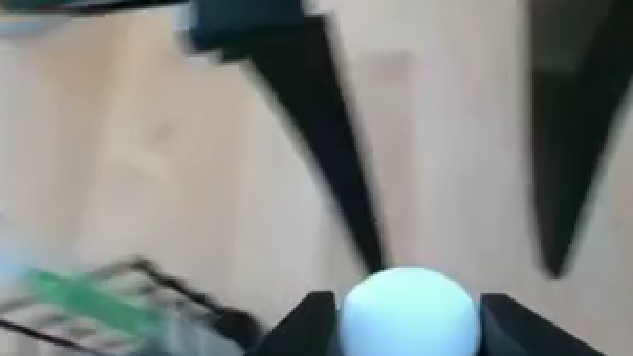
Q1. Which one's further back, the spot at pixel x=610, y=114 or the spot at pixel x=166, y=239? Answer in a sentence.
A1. Of the spot at pixel x=610, y=114 and the spot at pixel x=166, y=239, the camera is farther from the spot at pixel x=166, y=239.

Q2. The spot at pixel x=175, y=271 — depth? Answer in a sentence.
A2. Seen from the camera, the spot at pixel x=175, y=271 lies at a depth of 35.7 cm.

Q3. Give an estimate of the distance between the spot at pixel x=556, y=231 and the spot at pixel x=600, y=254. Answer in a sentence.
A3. The spot at pixel x=600, y=254 lies at a distance from the spot at pixel x=556, y=231 of about 14.9 cm.

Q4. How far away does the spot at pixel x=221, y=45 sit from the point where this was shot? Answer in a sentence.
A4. Measured from the camera, the spot at pixel x=221, y=45 is 13.6 cm away.

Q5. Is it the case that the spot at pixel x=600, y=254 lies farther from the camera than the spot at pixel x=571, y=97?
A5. yes

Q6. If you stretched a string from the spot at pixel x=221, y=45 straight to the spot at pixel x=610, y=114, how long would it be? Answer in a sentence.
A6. In the real scene, the spot at pixel x=221, y=45 and the spot at pixel x=610, y=114 are separated by 8.6 cm, point to point.

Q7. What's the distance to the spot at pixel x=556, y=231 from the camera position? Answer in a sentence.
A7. By my estimate, the spot at pixel x=556, y=231 is 16.1 cm from the camera.

